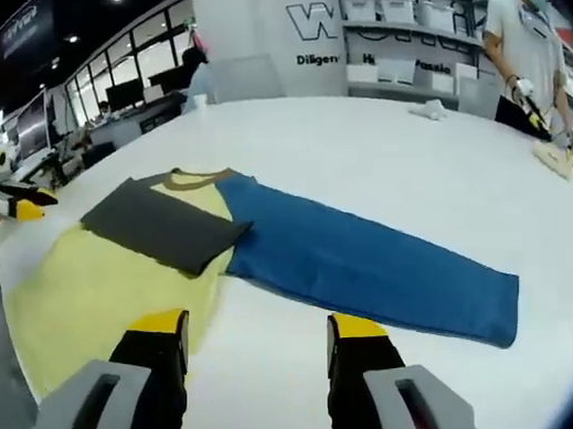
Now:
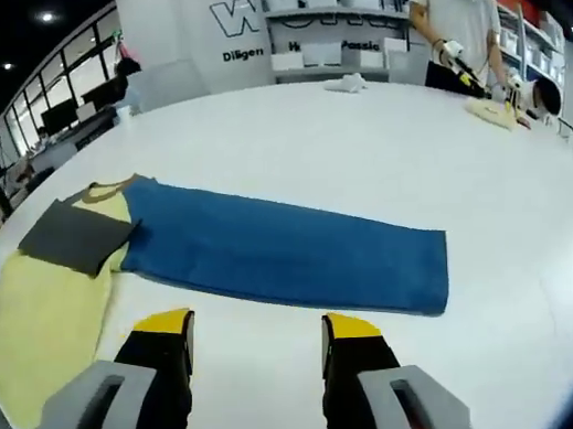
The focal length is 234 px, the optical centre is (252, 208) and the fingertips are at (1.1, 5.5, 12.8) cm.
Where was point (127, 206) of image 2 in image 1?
[225, 202]
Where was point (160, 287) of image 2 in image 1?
[276, 298]
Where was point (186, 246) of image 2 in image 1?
[301, 257]
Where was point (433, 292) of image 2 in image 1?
[505, 326]
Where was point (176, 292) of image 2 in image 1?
[295, 306]
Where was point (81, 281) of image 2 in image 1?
[170, 276]
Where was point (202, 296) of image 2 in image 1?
[324, 313]
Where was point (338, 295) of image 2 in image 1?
[431, 319]
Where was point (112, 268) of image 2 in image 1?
[219, 270]
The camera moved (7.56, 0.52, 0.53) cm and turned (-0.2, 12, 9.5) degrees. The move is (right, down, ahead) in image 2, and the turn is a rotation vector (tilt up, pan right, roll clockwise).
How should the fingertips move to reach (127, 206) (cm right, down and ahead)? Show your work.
In image 1: (225, 202)
Lens distortion: too large to triangulate
Estimated depth ≈ 30.5 cm
Right of the camera ≈ -18.1 cm
Down from the camera ≈ -0.2 cm
From the fingertips = (right, down, depth) − fingertips = (-18.1, -0.2, 30.5) − (1.1, 5.5, 12.8) = (-19.2, -5.7, 17.7) cm
Between the fingers? no
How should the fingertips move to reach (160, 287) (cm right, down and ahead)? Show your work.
In image 1: (276, 298)
Lens distortion: too large to triangulate
Estimated depth ≈ 19.2 cm
Right of the camera ≈ -8.3 cm
Down from the camera ≈ 7.1 cm
From the fingertips = (right, down, depth) − fingertips = (-8.3, 7.1, 19.2) − (1.1, 5.5, 12.8) = (-9.4, 1.6, 6.4) cm
Between the fingers? no
